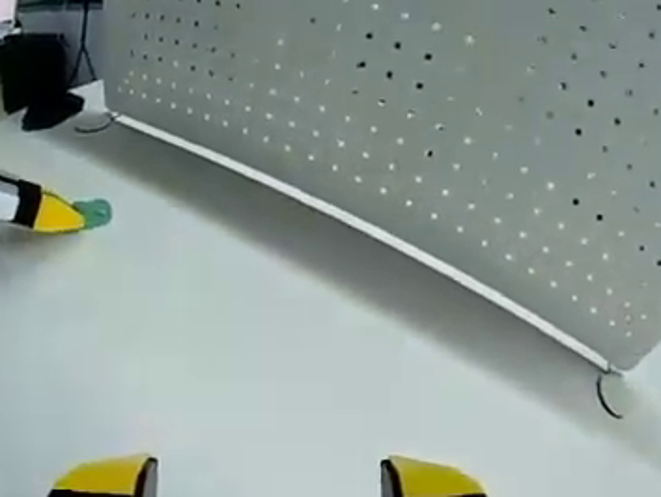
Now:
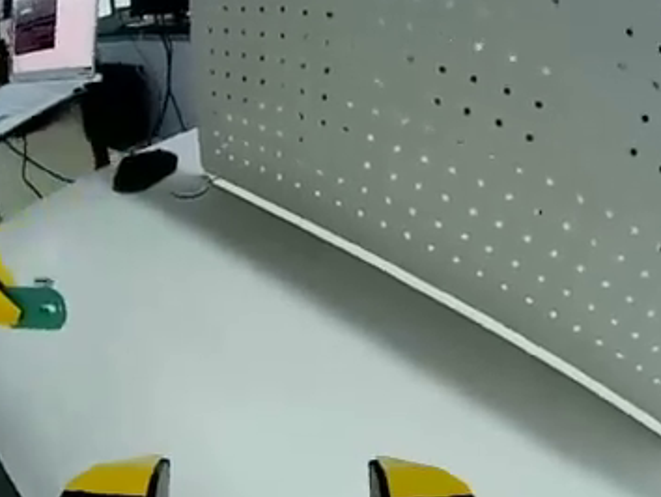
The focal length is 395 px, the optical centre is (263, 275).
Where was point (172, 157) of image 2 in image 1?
[79, 100]
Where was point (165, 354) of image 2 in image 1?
[58, 260]
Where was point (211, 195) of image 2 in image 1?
[113, 129]
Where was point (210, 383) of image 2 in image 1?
[98, 283]
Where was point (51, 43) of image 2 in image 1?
out of view
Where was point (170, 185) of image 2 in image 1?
[74, 122]
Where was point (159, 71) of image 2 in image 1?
[76, 35]
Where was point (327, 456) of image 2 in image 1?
[210, 345]
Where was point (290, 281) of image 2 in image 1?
[180, 197]
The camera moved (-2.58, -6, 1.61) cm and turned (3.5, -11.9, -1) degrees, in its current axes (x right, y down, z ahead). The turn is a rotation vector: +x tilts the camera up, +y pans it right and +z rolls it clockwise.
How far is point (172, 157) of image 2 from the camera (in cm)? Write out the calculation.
Same point in image 1: (79, 100)
Lens distortion: too large to triangulate
Depth ≈ 54.0 cm
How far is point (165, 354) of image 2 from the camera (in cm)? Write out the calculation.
Same point in image 1: (58, 260)
Lens distortion: too large to triangulate
Depth ≈ 31.1 cm
